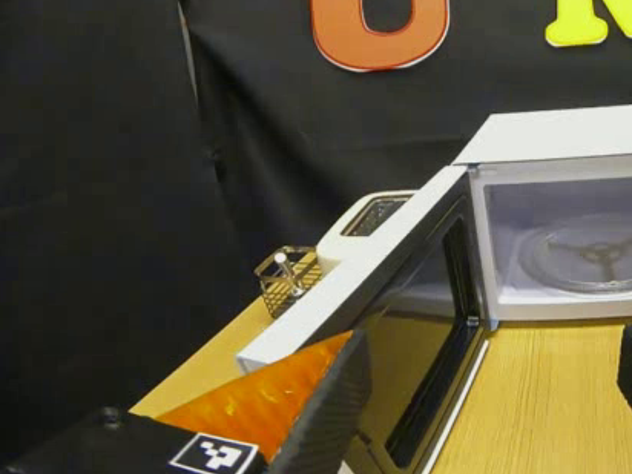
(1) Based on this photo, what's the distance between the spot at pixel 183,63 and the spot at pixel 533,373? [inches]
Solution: 33.2 in
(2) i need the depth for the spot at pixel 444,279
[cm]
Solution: 43.8 cm
